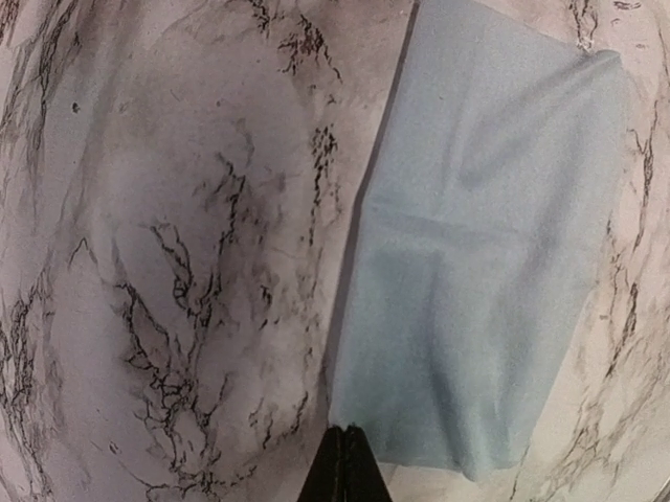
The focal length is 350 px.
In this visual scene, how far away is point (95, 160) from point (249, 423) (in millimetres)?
105

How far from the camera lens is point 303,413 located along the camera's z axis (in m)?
0.10

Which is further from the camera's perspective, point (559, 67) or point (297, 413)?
point (297, 413)

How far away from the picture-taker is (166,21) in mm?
91

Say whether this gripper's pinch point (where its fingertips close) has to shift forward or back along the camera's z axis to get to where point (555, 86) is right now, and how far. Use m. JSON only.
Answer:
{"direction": "back", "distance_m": 0.017}

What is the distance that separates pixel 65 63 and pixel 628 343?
9.03 inches

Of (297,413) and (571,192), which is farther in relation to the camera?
(297,413)

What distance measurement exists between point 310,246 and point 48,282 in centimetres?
11.7

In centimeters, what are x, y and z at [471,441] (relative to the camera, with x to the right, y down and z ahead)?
(3.9, 5.5, 9.2)

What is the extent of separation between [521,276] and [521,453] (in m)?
0.06

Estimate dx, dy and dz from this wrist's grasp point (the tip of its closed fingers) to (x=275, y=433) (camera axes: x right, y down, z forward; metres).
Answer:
(-0.022, 0.004, 0.011)

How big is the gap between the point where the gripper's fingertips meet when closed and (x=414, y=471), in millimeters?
28

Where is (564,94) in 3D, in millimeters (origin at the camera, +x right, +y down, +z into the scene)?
(61, -45, 76)

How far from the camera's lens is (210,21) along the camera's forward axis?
0.291ft

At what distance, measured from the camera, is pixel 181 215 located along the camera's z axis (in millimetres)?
98

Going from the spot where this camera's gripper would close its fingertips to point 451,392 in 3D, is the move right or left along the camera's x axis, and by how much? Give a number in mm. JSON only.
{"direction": "right", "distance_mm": 30}

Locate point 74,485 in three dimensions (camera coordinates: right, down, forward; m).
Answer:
(-0.155, 0.132, 0.135)

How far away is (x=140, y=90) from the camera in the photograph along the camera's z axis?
95mm

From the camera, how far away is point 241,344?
10.1cm

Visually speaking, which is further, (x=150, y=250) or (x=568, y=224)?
(x=150, y=250)

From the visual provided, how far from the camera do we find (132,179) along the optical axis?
10.0 centimetres

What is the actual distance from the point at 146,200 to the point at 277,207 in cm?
4.6

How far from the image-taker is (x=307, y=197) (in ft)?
0.30

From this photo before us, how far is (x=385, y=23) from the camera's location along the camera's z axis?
8.2 centimetres

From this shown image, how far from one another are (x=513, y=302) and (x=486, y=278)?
1.0cm
